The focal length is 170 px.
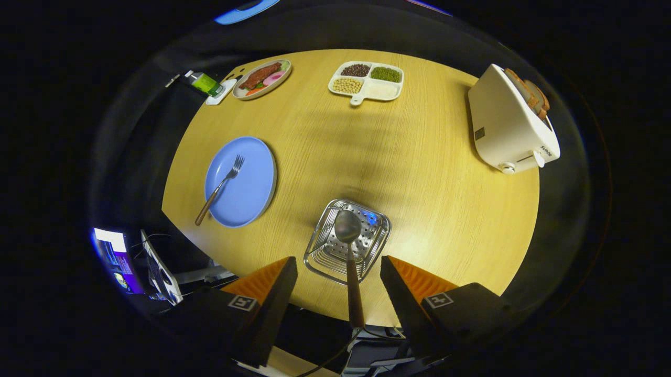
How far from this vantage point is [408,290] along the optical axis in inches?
3.35

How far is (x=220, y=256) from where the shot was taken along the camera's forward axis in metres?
0.312

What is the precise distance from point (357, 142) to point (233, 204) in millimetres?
288

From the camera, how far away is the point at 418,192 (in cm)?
25.5

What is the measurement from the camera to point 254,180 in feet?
1.021

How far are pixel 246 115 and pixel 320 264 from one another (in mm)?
436

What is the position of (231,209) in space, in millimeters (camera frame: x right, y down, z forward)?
(-228, 33, 311)

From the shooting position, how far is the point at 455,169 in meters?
0.247

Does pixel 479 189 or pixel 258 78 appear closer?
pixel 479 189

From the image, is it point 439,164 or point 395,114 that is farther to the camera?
point 395,114

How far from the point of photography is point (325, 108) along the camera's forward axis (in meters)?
0.312

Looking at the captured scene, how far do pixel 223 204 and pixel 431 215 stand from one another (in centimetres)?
40.9

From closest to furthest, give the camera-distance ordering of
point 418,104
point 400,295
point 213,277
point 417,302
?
1. point 417,302
2. point 400,295
3. point 418,104
4. point 213,277

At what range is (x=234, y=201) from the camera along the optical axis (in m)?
0.314

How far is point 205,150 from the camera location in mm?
371

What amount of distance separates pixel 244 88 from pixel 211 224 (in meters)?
0.466

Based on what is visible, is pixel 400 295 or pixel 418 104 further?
pixel 418 104

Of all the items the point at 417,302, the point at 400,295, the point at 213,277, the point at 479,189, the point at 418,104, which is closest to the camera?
the point at 417,302

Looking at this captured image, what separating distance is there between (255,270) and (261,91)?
19.25 inches

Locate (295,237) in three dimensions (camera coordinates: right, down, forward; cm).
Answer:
(-7.6, 8.4, 28.3)

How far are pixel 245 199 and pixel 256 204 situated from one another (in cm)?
3.7

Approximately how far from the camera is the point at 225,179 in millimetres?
314

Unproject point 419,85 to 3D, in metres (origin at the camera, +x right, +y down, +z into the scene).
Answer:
(0.181, -0.287, 0.281)
